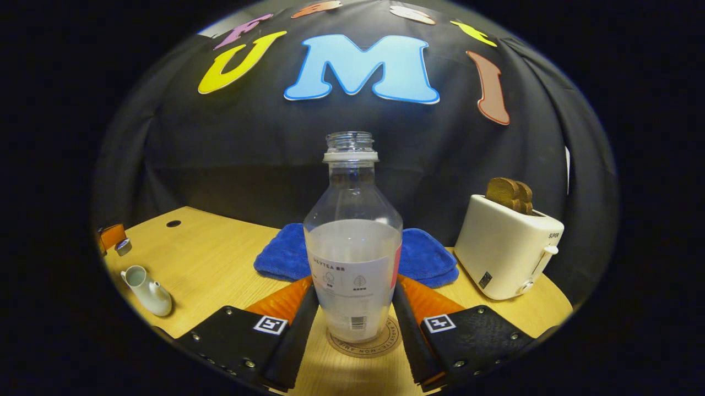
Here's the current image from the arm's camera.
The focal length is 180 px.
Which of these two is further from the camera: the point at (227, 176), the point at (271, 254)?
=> The point at (227, 176)
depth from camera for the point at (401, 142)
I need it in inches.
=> Approx. 14 inches
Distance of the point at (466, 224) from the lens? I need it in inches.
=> Approx. 13 inches
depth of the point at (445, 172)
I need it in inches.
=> Approx. 14 inches
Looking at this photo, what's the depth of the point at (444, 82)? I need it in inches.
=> Approx. 11 inches
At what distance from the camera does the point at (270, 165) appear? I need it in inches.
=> Approx. 15 inches
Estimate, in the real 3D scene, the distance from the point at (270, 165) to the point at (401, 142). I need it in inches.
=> Approx. 12 inches
